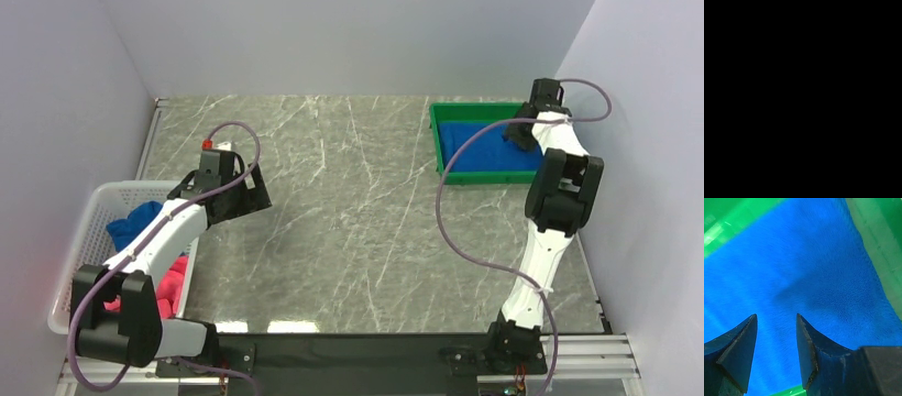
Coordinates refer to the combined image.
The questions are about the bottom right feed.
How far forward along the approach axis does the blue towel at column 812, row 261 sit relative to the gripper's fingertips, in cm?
5.0
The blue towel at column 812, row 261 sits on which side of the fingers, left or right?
right
